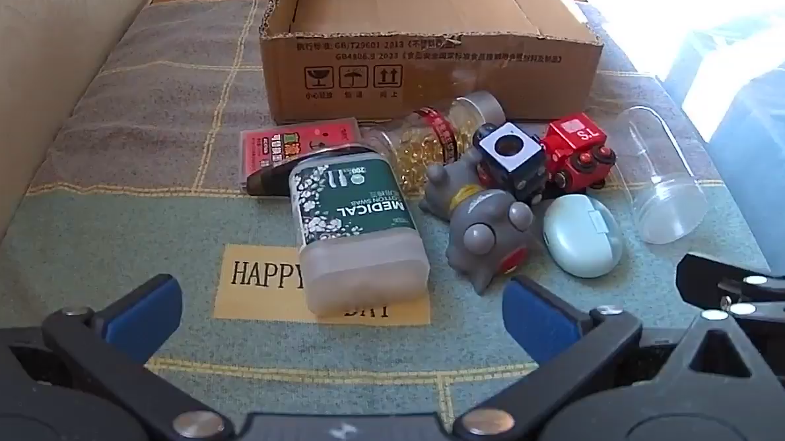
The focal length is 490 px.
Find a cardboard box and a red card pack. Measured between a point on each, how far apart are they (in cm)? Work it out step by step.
Cardboard box: pixel (375, 46), depth ≈ 32.4 cm
Red card pack: pixel (266, 147), depth ≈ 34.3 cm
Difference in the image plane ≈ 10.1 cm
Depth difference = 34.3 - 32.4 = 1.9 cm
Total distance = √(difference in the image plane² + depth difference²) = √(10.1² + 1.9²) = 10.3 cm
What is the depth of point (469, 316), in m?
0.257
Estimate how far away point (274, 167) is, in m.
0.305
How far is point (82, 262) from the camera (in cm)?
28.0
